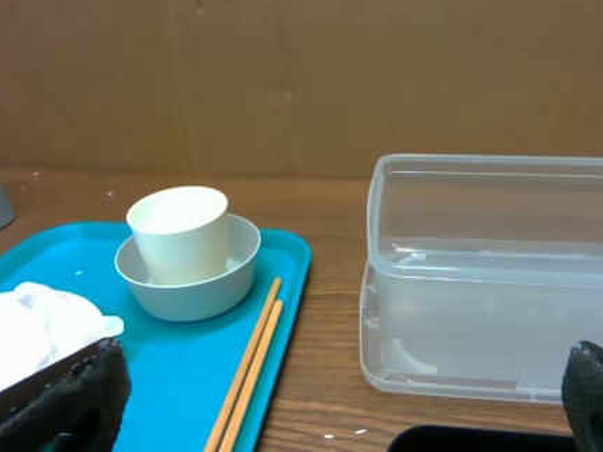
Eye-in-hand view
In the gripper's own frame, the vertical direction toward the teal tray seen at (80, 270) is down.
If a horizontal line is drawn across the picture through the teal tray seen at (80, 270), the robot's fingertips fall below it.
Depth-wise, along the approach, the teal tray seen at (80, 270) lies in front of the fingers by 296 millimeters.
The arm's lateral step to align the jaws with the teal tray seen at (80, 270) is 256 millimeters to the left.
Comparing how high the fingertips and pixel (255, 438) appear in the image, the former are higher.
